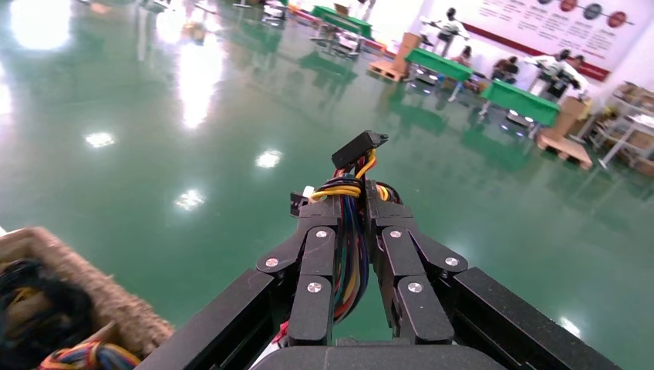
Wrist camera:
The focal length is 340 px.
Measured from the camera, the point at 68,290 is 14.3 inches away.
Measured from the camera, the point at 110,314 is 14.1 inches away.
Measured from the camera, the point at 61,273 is 14.9 inches away.
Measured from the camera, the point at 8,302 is 13.3 inches away.
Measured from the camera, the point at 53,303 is 14.2 inches away.
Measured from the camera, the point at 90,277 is 14.5 inches away.
